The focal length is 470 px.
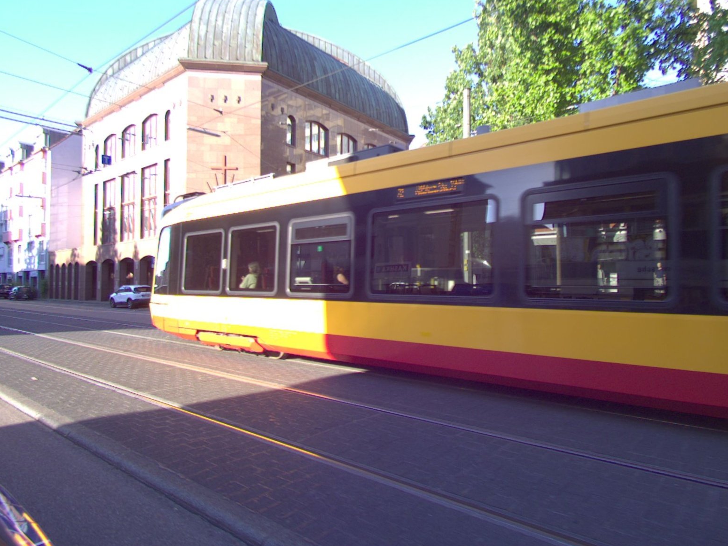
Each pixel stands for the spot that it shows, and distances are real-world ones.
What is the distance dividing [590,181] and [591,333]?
154 centimetres

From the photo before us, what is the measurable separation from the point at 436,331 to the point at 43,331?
43.5 feet

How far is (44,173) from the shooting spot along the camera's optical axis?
51.8 meters

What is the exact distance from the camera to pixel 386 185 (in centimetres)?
673

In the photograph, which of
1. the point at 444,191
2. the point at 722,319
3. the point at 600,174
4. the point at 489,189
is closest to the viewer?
the point at 722,319

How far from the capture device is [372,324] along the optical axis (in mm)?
6692

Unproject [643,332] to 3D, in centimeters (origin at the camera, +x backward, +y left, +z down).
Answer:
(-446, -269, 56)

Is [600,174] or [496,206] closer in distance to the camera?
[600,174]

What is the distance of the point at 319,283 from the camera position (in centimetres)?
749

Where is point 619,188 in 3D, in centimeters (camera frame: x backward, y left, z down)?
(-471, -260, -84)

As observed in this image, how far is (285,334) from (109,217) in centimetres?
3972

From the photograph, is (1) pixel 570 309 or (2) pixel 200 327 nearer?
(1) pixel 570 309

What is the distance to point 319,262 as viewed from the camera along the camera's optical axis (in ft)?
24.8

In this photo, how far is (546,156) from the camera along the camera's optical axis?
5.13m

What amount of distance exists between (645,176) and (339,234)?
4.01 meters

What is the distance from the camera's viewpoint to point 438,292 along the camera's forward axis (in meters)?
5.94

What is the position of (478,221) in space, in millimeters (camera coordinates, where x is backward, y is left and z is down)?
(-8228, -2033, -886)

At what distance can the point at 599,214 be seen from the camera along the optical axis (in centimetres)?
479

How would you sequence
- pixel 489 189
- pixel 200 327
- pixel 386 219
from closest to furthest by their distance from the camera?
pixel 489 189 < pixel 386 219 < pixel 200 327

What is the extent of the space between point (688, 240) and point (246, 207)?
281 inches

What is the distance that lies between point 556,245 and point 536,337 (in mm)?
1004

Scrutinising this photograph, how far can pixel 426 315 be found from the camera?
6.10 metres

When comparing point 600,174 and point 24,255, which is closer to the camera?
point 600,174
